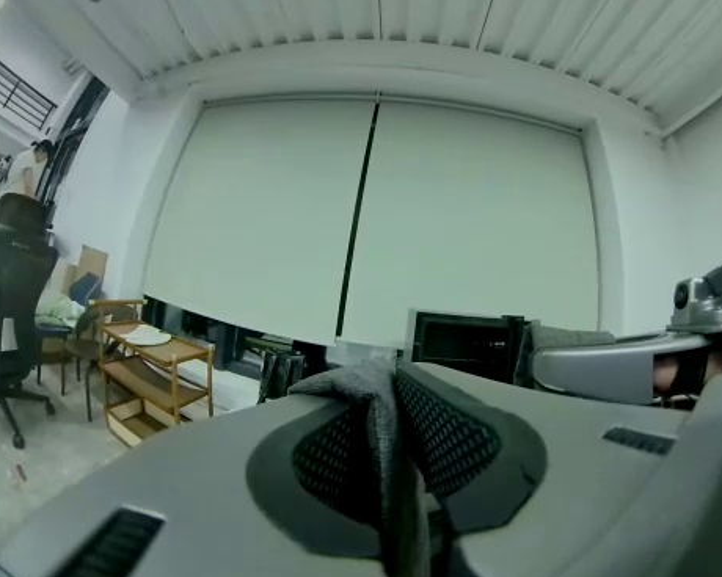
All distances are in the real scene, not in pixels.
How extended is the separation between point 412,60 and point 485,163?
36.59 inches

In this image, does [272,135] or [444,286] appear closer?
[444,286]

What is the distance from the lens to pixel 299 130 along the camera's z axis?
1.529 m

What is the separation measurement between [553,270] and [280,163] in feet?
6.658

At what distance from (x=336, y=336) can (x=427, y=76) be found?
1.860 meters

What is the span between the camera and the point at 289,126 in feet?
5.071

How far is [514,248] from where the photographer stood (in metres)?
1.290

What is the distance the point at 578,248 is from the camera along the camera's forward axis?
3.991ft

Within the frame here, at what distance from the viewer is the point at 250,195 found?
155.3 centimetres

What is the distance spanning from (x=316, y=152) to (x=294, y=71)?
0.718 metres

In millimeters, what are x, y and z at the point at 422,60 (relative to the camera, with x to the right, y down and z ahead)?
(390, -1585, 1150)

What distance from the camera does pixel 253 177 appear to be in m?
1.560

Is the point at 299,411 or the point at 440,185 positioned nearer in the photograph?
the point at 299,411

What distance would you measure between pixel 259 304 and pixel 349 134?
131.7cm

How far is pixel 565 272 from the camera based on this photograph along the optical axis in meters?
1.229

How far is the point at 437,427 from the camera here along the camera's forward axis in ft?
0.272

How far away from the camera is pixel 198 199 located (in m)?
1.631

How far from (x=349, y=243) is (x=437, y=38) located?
5.430 ft

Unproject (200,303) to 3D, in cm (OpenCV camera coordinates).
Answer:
(-114.0, 13.7, 157.4)

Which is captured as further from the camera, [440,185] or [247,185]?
[247,185]

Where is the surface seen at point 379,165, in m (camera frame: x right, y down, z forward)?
(0.106, -0.816, 1.432)
